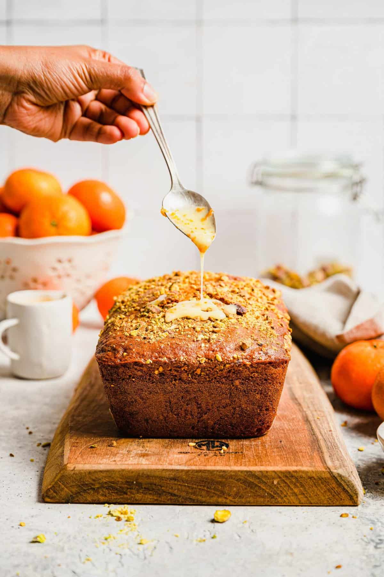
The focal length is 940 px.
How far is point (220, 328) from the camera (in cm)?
55.1
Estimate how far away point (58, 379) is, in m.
0.676
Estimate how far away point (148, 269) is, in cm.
104.6
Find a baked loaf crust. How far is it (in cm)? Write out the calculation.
Position in the image: (195, 358)
Endpoints: (99, 368), (290, 348)
Span in the image = sqrt((290 - 99)**2 + (368 - 348)**2) = 192 px
Actual span ~ 11.1 cm
Distance from the camera = focal length * actual span / span in the image = 940 * 11.1 / 192 = 54.3 cm
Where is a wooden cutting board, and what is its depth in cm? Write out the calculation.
Position in the image: (204, 466)
Endpoints: (47, 462), (347, 452)
Span in the image = sqrt((347 - 47)**2 + (462 - 452)**2) = 300 px
Actual span ~ 16.5 cm
Distance from the camera = focal length * actual span / span in the image = 940 * 16.5 / 300 = 51.7 cm
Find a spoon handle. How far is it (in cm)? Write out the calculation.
Position in the image: (161, 138)
Endpoints: (138, 68), (178, 187)
Span in the image = sqrt((178 - 138)**2 + (187 - 68)**2) = 126 px
Actual span ~ 8.2 cm
Distance from the camera = focal length * actual span / span in the image = 940 * 8.2 / 126 = 61.2 cm
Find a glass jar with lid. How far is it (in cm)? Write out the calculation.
Position in the image: (308, 211)
Endpoints: (308, 154), (308, 272)
Span in the image = 272 - 154 = 118 px
Actual span ~ 10.8 cm
Distance from the camera = focal length * actual span / span in the image = 940 * 10.8 / 118 = 86.0 cm
